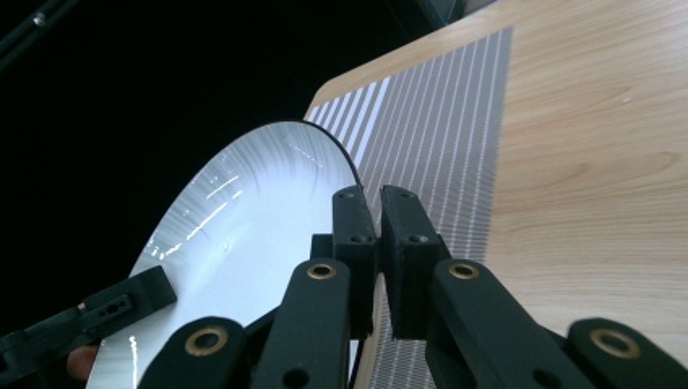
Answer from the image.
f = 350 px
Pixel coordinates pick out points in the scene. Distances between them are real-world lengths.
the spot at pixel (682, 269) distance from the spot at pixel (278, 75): 126.7 cm.
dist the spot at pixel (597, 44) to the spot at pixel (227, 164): 29.1 cm.
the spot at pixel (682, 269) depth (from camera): 16.8 cm.
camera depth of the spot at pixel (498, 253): 23.1 cm.
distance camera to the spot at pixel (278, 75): 127.7 cm.
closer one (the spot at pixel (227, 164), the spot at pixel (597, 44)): The spot at pixel (227, 164).
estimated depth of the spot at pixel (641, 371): 4.9 cm.
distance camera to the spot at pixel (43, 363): 15.1 cm.
